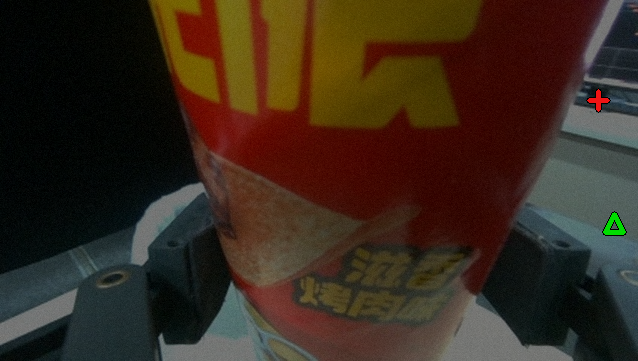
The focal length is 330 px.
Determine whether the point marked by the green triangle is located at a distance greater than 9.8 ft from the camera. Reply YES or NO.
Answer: NO.
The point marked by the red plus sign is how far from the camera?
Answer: Around 4.8 ft.
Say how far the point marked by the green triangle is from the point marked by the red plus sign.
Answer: Around 1.9 ft.
